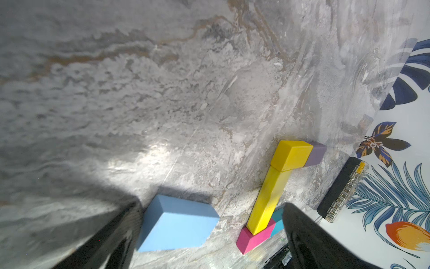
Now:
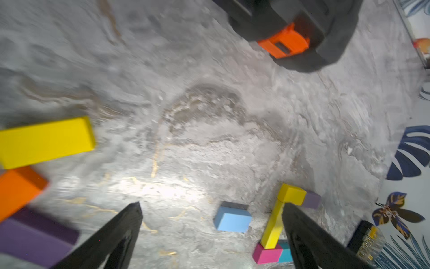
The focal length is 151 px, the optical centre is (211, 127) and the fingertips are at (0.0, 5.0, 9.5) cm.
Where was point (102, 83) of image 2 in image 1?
out of view
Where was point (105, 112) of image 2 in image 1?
out of view
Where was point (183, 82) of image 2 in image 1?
out of view
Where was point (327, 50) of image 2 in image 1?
out of view
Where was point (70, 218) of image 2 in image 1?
out of view
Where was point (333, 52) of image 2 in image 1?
out of view
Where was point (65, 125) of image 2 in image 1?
out of view
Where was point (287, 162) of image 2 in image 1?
[291, 104]
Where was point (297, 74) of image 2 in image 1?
out of view
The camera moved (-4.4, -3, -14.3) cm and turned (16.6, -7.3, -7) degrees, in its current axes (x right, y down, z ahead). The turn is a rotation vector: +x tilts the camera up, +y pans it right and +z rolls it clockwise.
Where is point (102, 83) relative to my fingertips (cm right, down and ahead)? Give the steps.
Match in image 1: out of view, so can't triangulate
Depth by eye ≈ 14.7 cm
Right of the camera ≈ -10.6 cm
Down from the camera ≈ -4.0 cm
From the fingertips = (right, down, depth) - fingertips = (-10.6, -4.0, 14.7) - (0.0, 5.0, 9.5) = (-10.6, -9.0, 5.2) cm
Between the fingers? no
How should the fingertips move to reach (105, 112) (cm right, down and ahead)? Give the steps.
Match in image 1: out of view, so can't triangulate
Depth by eye ≈ 15.2 cm
Right of the camera = (x - centre x) * depth / focal length = (105 - 211) * 15.2 / 151 = -10.7 cm
Down from the camera = (y - centre y) * depth / focal length = (112 - 127) * 15.2 / 151 = -1.5 cm
From the fingertips = (right, down, depth) - fingertips = (-10.7, -1.5, 15.2) - (0.0, 5.0, 9.5) = (-10.7, -6.5, 5.7) cm
Between the fingers? no
